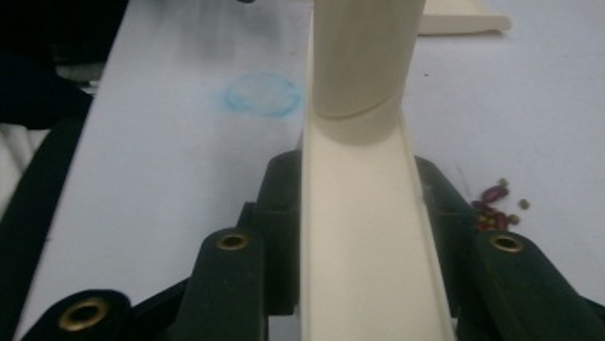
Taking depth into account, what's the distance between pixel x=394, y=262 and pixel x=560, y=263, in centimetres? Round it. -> About 14 cm.
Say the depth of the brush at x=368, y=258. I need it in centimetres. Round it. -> About 7 cm.
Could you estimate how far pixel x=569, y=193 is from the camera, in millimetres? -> About 195 mm.
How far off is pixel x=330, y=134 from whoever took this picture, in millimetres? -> About 99 mm.
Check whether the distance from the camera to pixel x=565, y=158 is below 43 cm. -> Yes.
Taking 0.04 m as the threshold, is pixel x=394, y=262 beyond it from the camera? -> Yes.
